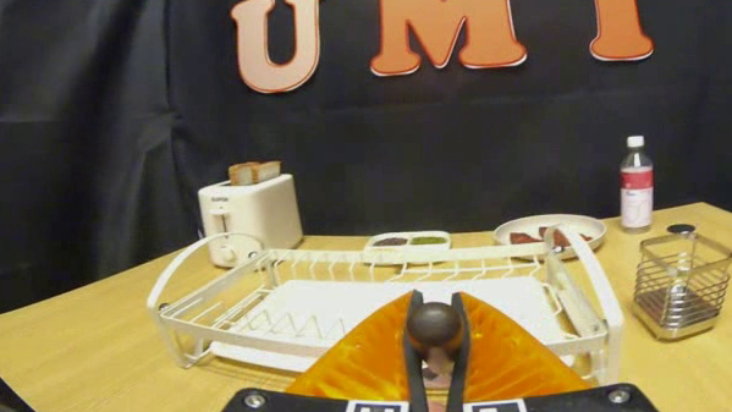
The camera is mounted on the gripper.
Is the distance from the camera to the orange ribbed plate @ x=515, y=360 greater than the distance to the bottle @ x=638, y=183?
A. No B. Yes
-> A
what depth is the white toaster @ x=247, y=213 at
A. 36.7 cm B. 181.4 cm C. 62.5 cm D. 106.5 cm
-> C
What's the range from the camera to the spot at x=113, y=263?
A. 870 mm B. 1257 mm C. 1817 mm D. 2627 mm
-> A
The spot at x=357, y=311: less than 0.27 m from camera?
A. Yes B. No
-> B
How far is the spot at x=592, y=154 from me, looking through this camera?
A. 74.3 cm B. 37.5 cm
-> A
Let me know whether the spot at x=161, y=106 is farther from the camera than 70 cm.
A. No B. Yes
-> B
